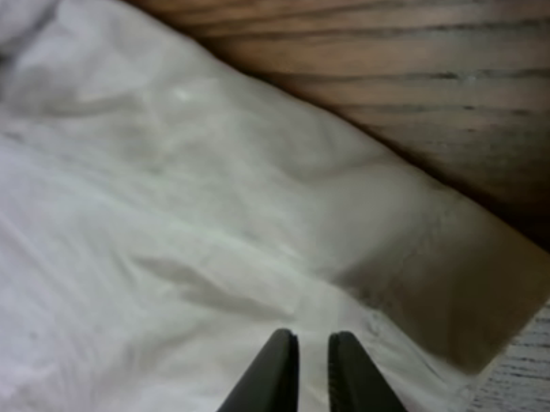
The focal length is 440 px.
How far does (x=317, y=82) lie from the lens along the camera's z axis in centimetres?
10.8

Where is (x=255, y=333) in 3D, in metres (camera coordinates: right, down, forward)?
(-0.006, 0.041, 0.146)

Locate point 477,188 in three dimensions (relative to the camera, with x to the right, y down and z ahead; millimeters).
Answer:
(46, -4, 97)

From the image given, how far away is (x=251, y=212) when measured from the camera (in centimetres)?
12.8

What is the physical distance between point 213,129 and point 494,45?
0.245 ft

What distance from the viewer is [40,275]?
203 mm

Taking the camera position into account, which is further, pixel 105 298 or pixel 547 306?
pixel 105 298

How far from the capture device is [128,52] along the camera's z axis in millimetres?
132

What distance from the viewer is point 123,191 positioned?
0.15 metres

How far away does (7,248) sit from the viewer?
0.21m

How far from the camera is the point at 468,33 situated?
0.284 ft

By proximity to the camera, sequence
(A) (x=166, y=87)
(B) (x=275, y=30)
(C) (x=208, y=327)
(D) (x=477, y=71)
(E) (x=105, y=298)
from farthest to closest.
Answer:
(E) (x=105, y=298)
(C) (x=208, y=327)
(A) (x=166, y=87)
(B) (x=275, y=30)
(D) (x=477, y=71)

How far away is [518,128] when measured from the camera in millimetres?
88

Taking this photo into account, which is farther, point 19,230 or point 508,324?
point 19,230

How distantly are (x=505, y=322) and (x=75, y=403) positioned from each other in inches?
8.05

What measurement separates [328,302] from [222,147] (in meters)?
0.05

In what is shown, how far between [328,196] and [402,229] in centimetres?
2.1

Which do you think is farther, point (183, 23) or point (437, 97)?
point (183, 23)

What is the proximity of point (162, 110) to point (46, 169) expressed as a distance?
0.212ft

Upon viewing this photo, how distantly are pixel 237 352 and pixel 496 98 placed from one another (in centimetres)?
11.3

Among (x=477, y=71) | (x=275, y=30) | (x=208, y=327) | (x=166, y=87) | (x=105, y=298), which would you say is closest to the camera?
(x=477, y=71)

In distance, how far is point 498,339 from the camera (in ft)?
0.33

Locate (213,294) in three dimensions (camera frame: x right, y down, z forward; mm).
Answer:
(-20, 30, 151)
